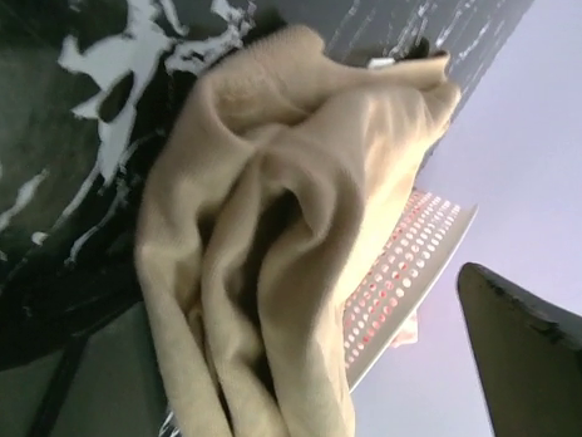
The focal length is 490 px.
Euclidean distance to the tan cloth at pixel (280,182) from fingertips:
5.4 centimetres
